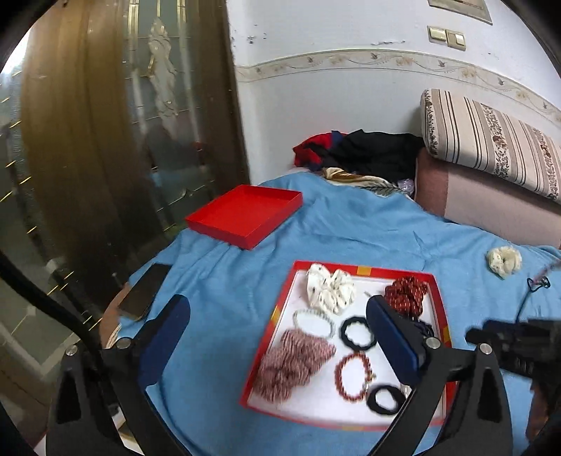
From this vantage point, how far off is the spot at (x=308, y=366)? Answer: around 210 mm
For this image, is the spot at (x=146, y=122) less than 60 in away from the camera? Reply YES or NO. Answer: YES
